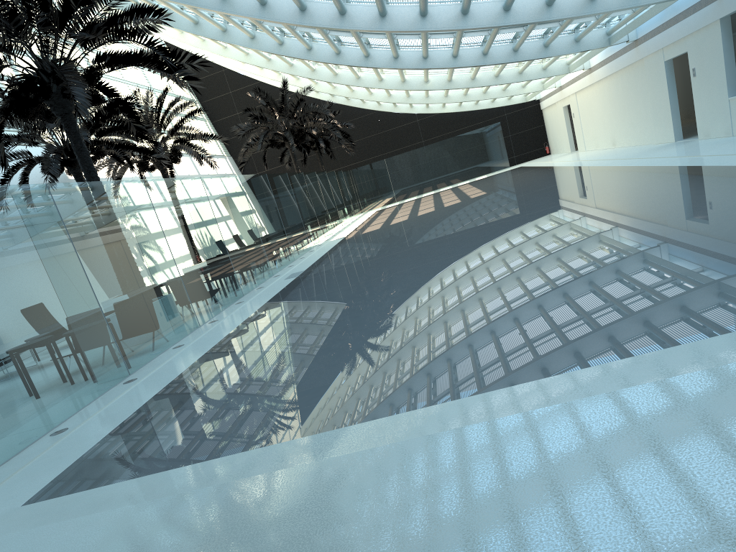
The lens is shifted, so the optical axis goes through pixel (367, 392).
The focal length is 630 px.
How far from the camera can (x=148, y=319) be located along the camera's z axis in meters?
9.59

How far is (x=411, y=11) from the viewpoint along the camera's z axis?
14.7 m

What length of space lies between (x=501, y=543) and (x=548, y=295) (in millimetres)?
4204

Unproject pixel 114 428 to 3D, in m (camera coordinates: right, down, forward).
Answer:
(-2.57, 0.36, 6.35)

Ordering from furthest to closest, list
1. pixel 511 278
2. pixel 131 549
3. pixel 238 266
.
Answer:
1. pixel 238 266
2. pixel 511 278
3. pixel 131 549

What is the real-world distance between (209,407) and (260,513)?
9.19 feet

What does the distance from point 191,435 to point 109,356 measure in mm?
3692

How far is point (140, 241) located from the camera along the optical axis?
9961mm

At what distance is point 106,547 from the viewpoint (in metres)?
3.58

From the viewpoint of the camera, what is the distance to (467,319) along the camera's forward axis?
20.4 feet

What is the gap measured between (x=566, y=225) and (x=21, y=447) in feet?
27.3

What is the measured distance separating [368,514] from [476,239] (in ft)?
31.3

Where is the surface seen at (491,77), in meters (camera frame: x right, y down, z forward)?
(5.10, -12.95, 25.78)

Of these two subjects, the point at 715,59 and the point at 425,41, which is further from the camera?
the point at 425,41

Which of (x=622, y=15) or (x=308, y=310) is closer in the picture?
(x=308, y=310)

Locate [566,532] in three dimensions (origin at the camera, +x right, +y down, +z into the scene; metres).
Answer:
(0.77, 0.54, 2.44)

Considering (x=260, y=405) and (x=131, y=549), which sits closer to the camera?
(x=131, y=549)

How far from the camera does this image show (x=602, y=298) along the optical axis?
5.50 m

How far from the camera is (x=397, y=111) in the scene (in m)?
37.6

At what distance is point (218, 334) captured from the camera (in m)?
10.1

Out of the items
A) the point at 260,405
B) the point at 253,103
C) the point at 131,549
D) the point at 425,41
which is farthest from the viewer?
the point at 253,103

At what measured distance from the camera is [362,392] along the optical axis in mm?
5012

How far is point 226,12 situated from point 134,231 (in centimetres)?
839
